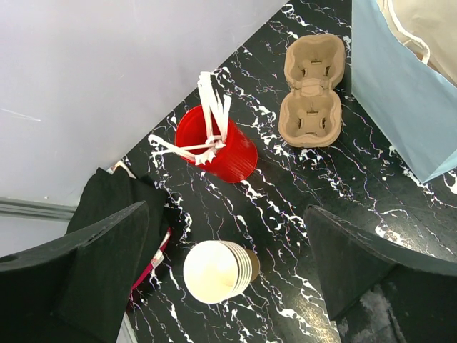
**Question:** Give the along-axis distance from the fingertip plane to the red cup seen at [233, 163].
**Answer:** Roughly 26 cm

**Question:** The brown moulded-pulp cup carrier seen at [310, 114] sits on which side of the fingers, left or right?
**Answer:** Right

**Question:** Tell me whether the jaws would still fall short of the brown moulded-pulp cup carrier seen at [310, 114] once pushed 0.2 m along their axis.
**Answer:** Yes

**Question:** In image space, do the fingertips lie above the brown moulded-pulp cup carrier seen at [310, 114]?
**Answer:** No

